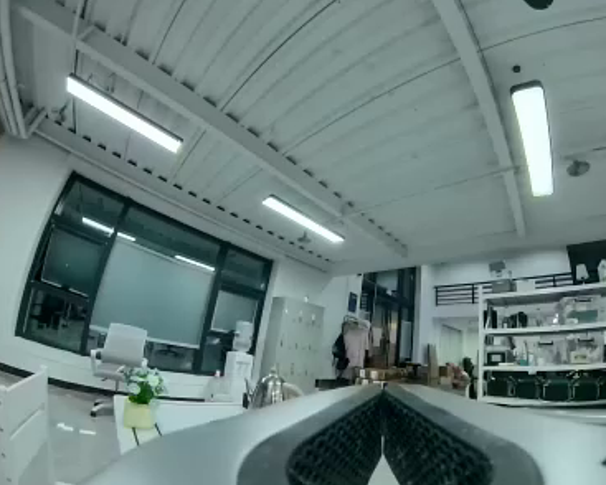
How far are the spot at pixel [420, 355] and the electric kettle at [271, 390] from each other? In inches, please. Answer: It comes to 261.5 inches.
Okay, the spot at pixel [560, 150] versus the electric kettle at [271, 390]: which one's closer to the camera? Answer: The electric kettle at [271, 390] is nearer the lens.
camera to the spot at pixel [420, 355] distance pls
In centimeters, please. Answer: 596.3 centimeters, roughly.
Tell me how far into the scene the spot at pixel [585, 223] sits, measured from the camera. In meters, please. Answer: Roughly 1.878 meters.
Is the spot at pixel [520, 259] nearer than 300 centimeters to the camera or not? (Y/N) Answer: N.
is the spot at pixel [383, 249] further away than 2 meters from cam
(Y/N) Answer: Y.
